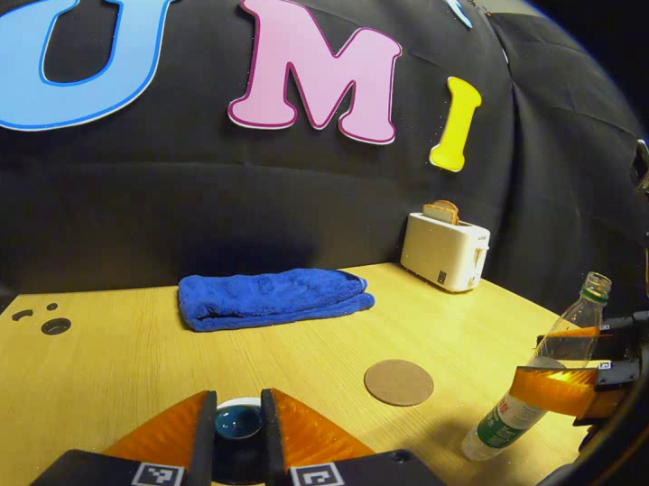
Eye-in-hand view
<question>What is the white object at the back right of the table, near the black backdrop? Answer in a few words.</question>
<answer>A toaster with bread</answer>
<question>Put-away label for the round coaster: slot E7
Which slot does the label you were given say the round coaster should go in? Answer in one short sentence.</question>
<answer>The round coaster should go in slot E7.</answer>
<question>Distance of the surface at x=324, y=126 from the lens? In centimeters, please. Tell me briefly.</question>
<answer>47.1 cm or so.</answer>
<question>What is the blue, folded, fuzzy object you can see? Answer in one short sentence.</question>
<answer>It is a folded towel.</answer>
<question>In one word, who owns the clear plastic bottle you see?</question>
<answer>Unknown</answer>
